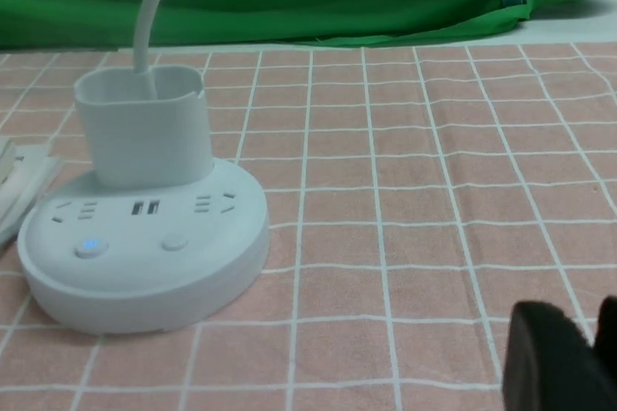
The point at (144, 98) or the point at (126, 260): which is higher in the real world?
the point at (144, 98)

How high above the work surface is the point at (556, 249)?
0.0 cm

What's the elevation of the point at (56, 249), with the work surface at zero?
3.1 cm

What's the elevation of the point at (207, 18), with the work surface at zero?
1.9 cm

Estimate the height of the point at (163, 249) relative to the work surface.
3.2 cm

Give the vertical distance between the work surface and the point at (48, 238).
3.2 cm

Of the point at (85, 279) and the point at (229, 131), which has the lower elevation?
the point at (229, 131)

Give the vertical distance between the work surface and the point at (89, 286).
2.8 cm

